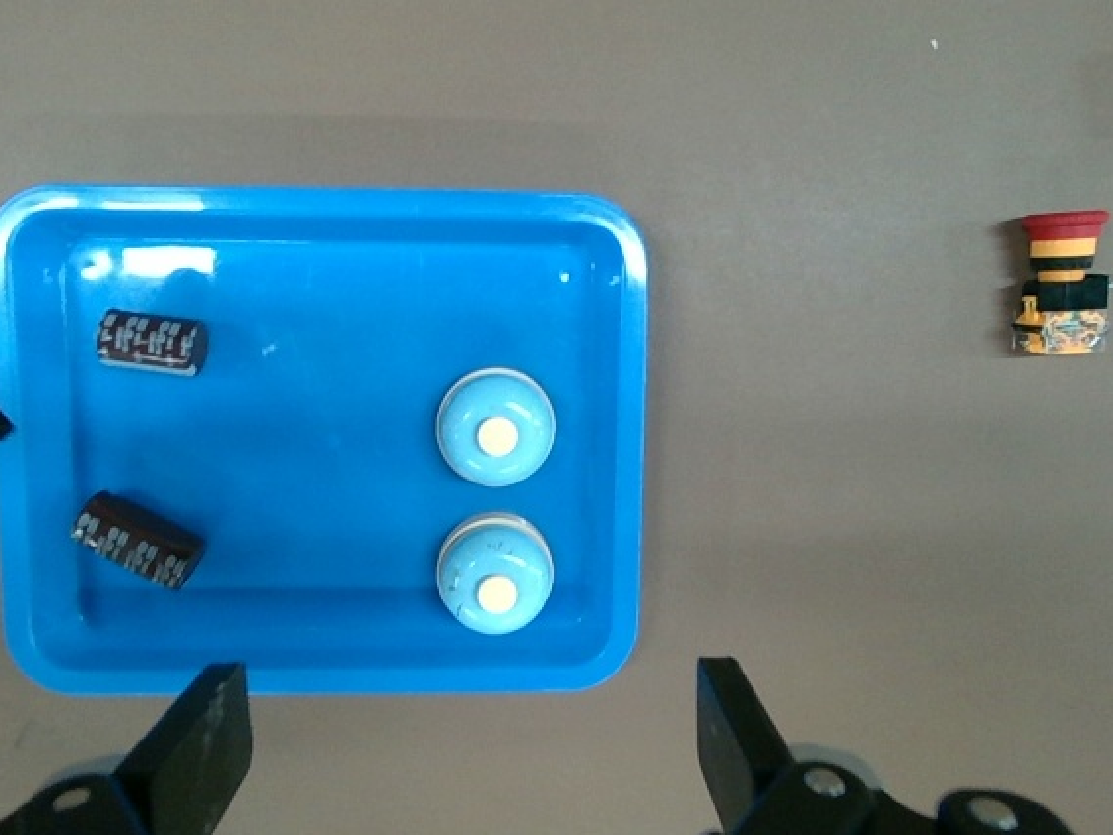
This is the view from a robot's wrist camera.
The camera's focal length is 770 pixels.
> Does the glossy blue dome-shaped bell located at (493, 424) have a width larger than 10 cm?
No.
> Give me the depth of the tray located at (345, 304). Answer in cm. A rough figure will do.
About 41 cm.
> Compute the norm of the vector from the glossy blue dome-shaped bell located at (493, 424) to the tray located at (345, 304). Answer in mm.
About 108 mm.
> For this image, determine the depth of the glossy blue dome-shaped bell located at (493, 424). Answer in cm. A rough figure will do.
About 38 cm.
